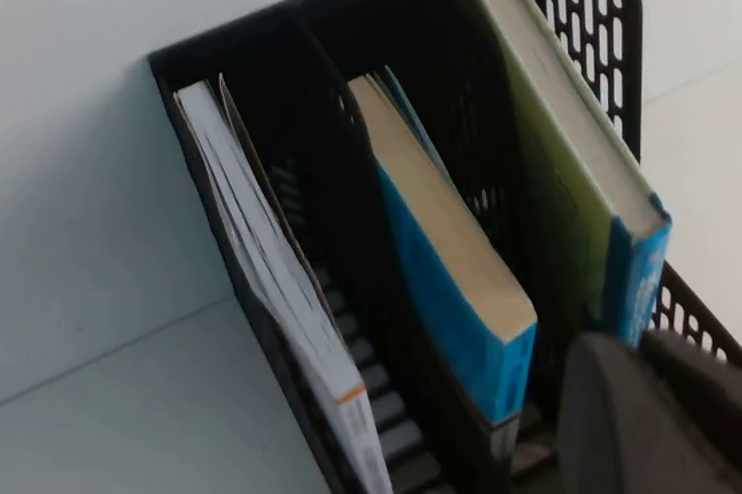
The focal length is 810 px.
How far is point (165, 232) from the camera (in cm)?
56.5
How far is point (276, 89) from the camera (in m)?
0.47
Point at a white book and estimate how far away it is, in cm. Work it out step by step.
Pixel: (281, 283)
Edges: (264, 303), (313, 276)
Apparent size = sqrt((313 - 264)^2 + (303 - 276)^2) = 56 px
True size ≈ 2.5 cm
Depth = focal length * true size / apparent size = 810 * 2.5 / 56 = 36.2 cm
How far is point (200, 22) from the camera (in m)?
0.42
